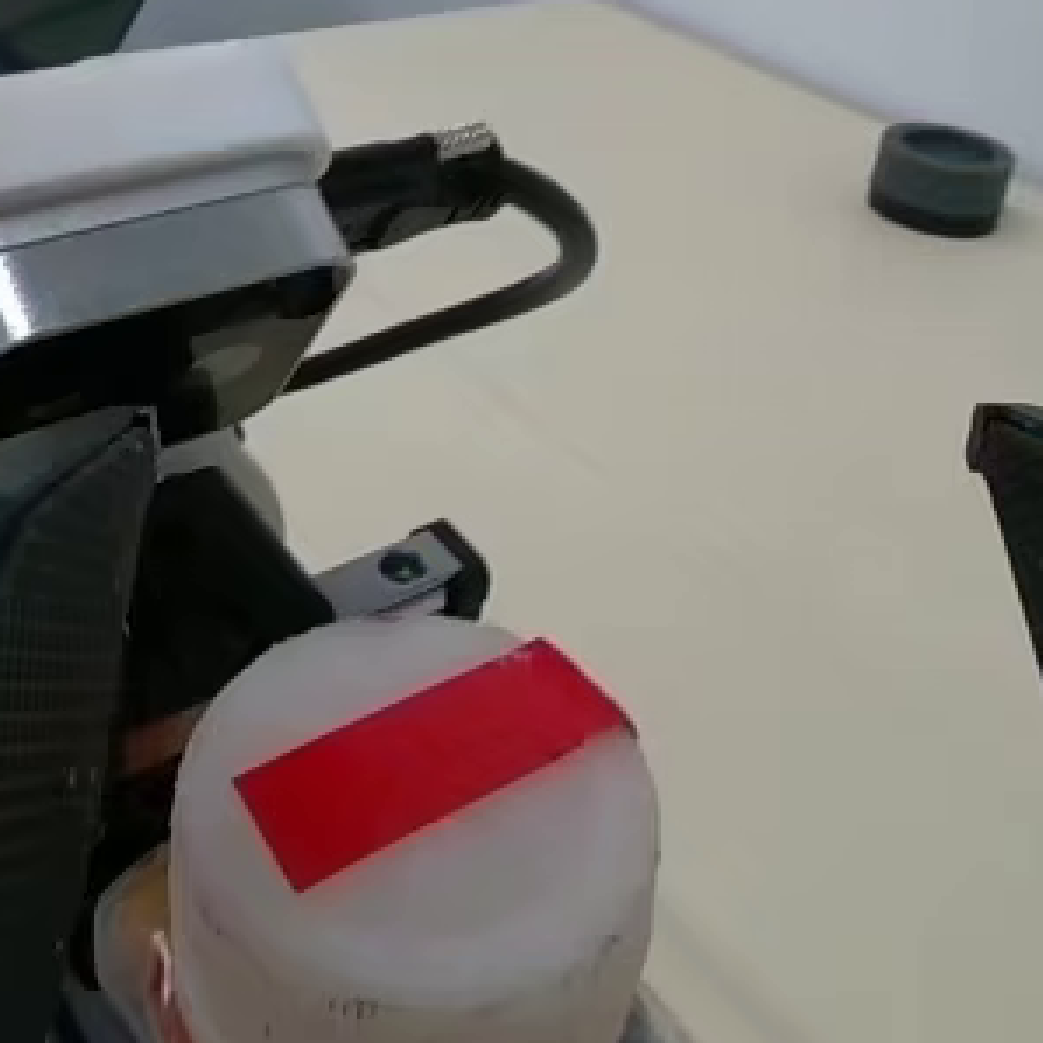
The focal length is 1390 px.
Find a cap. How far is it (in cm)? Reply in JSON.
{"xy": [414, 838], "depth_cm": 10.6}
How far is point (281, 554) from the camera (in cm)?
18.2
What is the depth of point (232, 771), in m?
0.11
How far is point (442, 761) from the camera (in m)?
0.11
